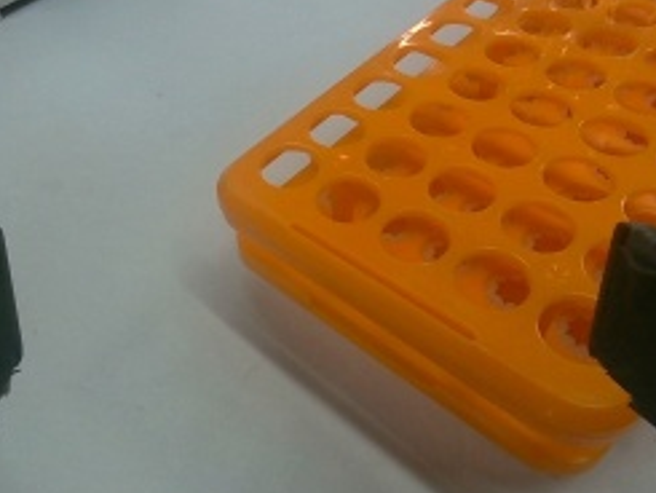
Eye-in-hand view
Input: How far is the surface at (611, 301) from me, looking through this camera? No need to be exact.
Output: 85 mm
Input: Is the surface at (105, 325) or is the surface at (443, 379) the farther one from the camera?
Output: the surface at (105, 325)
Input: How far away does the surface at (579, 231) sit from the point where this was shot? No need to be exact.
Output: 157 mm
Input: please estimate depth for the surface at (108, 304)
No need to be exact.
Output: 204 mm
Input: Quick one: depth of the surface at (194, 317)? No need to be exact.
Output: 200 mm
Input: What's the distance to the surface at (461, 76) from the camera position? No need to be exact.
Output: 204 mm
